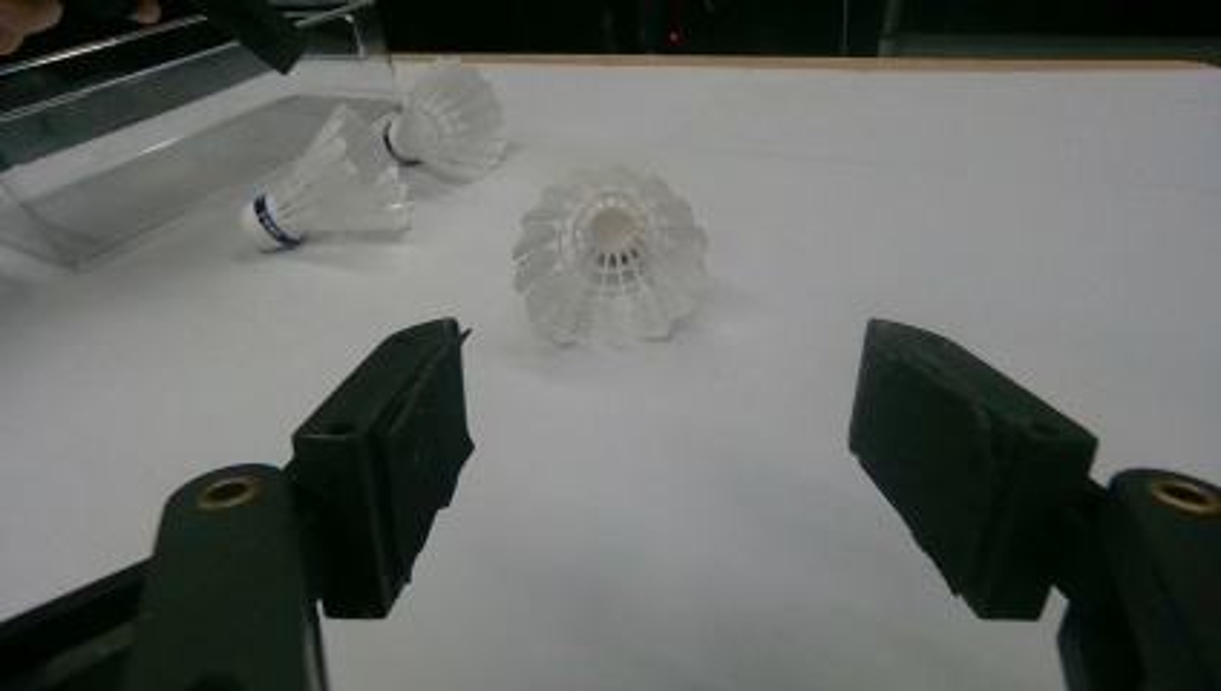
(1) Set the gripper width for the white shuttlecock at <611, 246>: how wide is it? No need to be exact. Say it as you would aloud.
Solution: six centimetres
(2) Tell me the distance from the viewpoint to the white shuttlecock at <611, 246>. No need to be exact. Say it as you would aloud.
Solution: twenty-two centimetres
